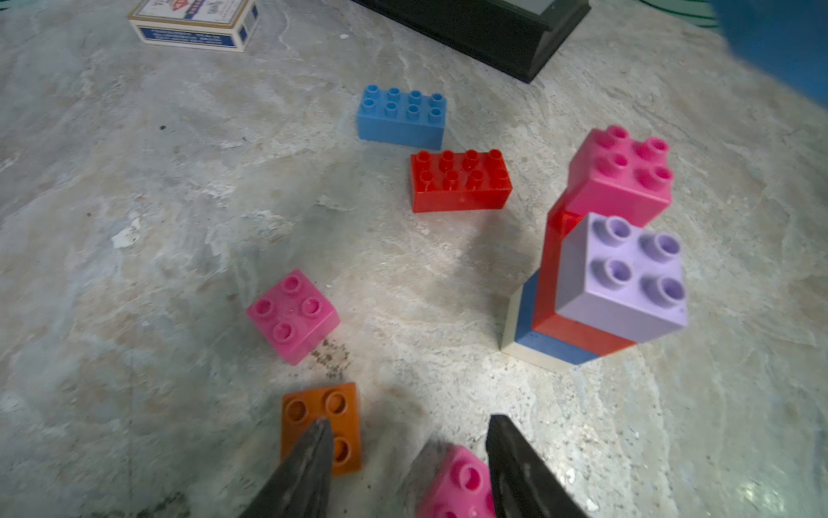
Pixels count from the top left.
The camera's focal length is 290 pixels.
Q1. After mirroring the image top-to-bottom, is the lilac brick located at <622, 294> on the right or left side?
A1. Right

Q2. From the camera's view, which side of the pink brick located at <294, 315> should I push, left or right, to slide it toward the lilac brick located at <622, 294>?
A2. Left

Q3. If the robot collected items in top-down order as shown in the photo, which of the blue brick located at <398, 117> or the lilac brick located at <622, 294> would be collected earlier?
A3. The blue brick

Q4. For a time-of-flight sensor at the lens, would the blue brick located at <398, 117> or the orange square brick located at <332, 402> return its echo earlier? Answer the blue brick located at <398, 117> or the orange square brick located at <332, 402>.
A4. The orange square brick

